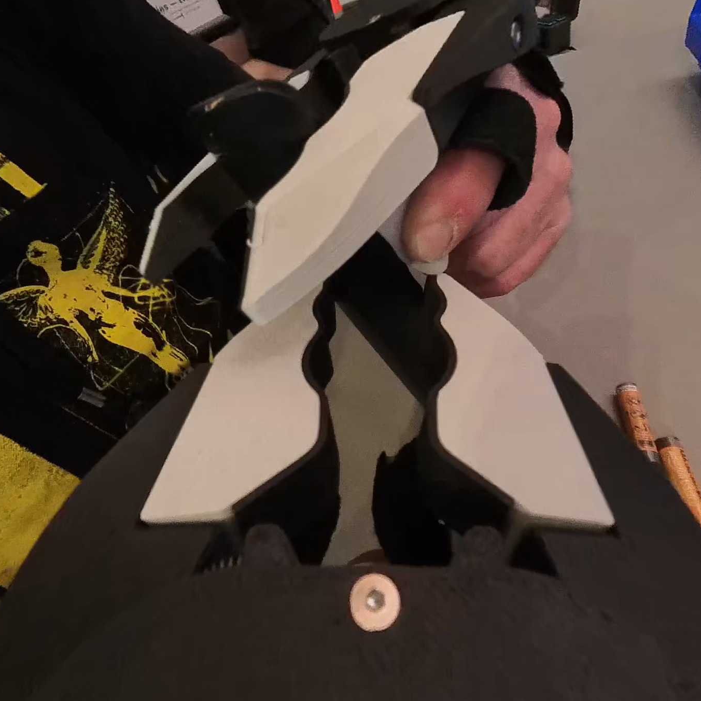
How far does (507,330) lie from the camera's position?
100mm

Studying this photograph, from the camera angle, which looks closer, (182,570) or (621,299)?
(182,570)

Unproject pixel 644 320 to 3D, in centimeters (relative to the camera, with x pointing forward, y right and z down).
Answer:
(23.8, 17.6, -2.0)

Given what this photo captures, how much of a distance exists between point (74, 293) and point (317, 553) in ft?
0.714

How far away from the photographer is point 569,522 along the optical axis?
0.207ft

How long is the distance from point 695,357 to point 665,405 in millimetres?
36

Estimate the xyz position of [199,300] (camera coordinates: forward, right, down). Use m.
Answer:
(0.356, -0.125, -0.045)

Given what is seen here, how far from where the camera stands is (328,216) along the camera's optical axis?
83mm

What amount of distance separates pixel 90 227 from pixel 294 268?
265 millimetres

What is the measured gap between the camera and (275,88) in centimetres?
9.1

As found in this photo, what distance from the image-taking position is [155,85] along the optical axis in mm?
318

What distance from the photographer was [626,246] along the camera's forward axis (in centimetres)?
27.8

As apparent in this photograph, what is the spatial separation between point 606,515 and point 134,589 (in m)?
0.067

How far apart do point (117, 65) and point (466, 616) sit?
39.5cm

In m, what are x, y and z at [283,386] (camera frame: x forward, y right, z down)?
(0.088, -0.013, 0.006)

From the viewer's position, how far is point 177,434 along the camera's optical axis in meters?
0.078

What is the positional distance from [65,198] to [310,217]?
26.4cm

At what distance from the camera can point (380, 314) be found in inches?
4.89

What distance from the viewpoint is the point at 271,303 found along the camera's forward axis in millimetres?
86
